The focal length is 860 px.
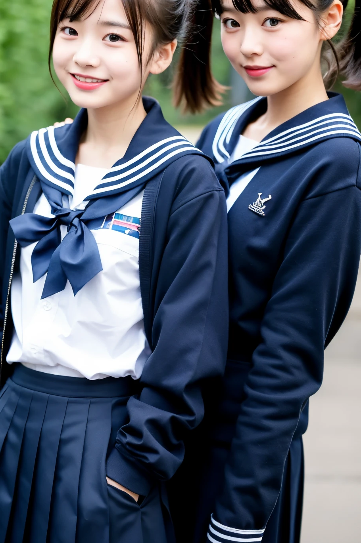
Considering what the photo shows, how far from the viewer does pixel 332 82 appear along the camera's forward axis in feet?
7.13

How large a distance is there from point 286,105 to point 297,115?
0.26 feet

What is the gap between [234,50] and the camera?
1.82m

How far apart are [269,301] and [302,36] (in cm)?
55

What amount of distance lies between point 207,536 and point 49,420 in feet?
1.37

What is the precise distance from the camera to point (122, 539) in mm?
1649

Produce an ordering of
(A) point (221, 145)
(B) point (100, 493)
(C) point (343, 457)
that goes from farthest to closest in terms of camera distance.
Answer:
(C) point (343, 457), (A) point (221, 145), (B) point (100, 493)

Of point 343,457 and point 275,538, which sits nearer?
point 275,538

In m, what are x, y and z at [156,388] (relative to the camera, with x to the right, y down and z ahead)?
(-0.05, 0.22, 1.65)

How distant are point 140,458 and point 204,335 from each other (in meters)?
0.26

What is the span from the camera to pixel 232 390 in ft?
5.98

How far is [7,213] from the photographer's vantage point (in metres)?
1.92

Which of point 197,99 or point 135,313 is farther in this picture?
point 197,99

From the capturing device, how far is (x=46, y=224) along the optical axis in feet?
5.74

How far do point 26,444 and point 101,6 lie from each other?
88cm

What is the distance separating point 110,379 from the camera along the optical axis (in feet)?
5.66

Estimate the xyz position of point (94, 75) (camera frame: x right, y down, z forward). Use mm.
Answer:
(-170, -388, 1697)

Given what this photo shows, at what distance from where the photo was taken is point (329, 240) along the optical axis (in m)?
1.66

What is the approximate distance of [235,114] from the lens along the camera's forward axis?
6.98ft

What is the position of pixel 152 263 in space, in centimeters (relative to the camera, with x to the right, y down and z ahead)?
(-5, -2, 169)

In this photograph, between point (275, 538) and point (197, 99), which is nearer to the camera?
point (275, 538)

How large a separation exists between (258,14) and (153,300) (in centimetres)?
62

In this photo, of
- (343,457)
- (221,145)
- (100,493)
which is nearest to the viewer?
(100,493)
